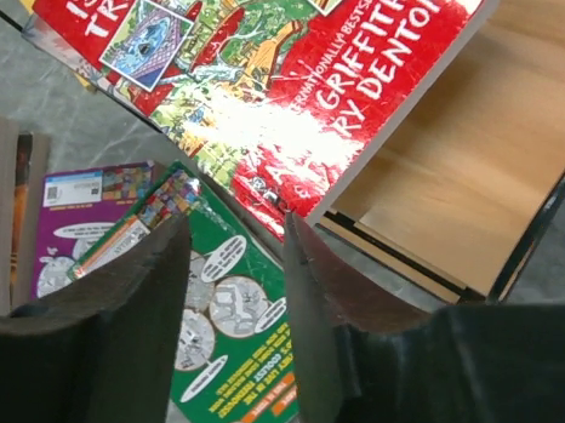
**Taking x as the pixel column, increasing rightward, which object would argmax over x return: the green book seen at (233, 381) or the purple book seen at (85, 200)?**
the green book

**Turn the image a quarter turn anticlockwise: which of the green book seen at (233, 381) or the purple book seen at (85, 200) is then nearer the right-hand edge?**
the green book

**If you extend the line from the green book seen at (233, 381) through the purple book seen at (85, 200) beyond the purple book seen at (85, 200), does it keep heading right or left horizontally?**
left

